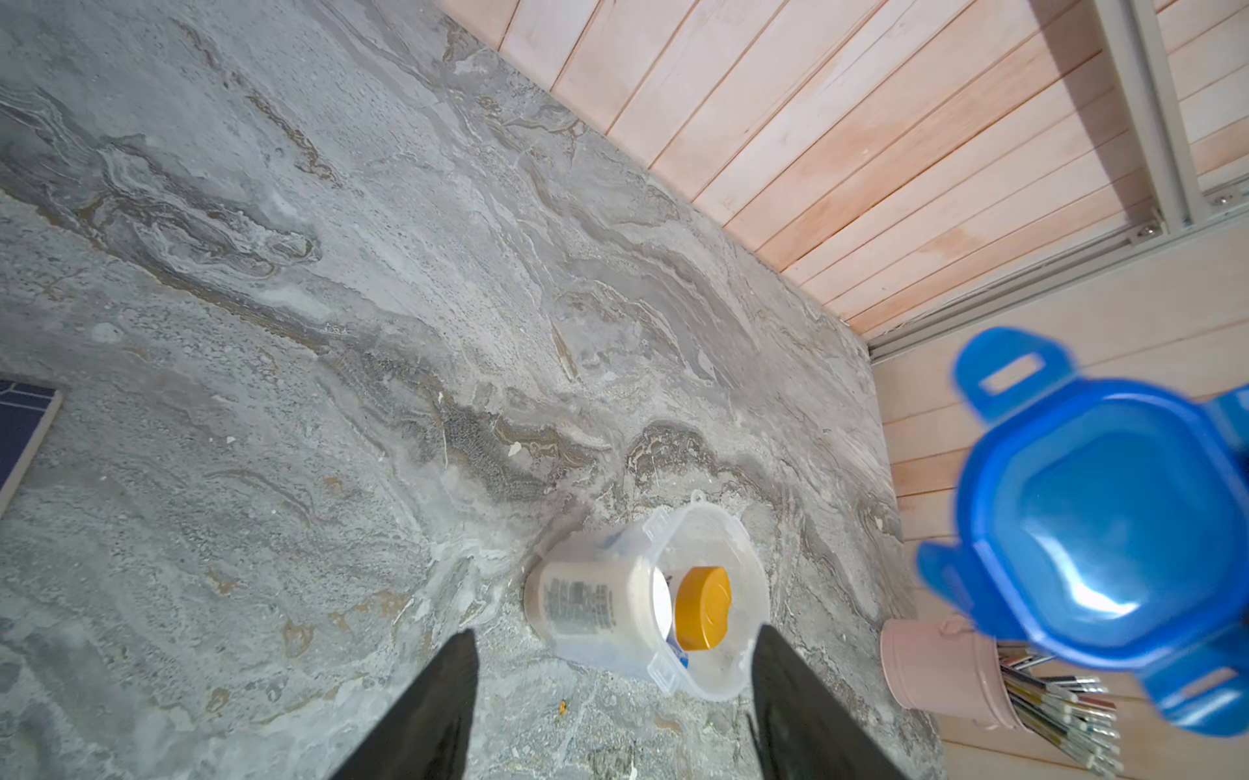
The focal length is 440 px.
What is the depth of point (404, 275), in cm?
31.1
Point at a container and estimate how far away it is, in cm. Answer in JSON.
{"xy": [943, 675], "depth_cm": 45.4}
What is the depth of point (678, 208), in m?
0.54
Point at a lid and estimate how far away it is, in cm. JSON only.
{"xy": [704, 594], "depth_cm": 20.4}
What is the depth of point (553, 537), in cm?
31.6
